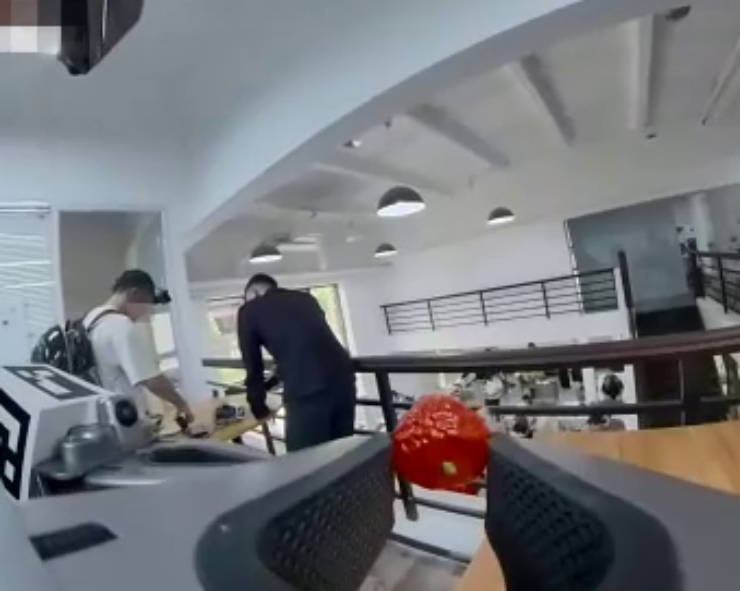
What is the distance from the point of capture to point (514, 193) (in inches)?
209.23

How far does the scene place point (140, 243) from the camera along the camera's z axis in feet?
8.67

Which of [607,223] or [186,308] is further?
[607,223]

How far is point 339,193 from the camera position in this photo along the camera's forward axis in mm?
5313

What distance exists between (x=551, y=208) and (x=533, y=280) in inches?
51.94

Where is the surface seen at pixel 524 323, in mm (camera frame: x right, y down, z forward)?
(2749, 533, 5431)

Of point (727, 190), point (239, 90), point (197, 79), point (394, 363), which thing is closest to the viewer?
point (394, 363)

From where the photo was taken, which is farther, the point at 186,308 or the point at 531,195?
the point at 531,195

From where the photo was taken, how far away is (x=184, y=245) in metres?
2.58

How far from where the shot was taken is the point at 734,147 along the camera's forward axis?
278.5 centimetres

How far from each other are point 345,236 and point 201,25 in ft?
14.91

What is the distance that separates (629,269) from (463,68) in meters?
5.18

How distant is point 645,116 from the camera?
3185 mm

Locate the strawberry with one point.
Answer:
(442, 443)

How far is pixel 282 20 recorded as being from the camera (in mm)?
1629

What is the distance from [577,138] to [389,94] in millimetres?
4869

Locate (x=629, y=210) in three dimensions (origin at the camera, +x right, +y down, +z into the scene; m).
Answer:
(4.182, -1.405, 4.201)

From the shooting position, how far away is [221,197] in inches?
83.16
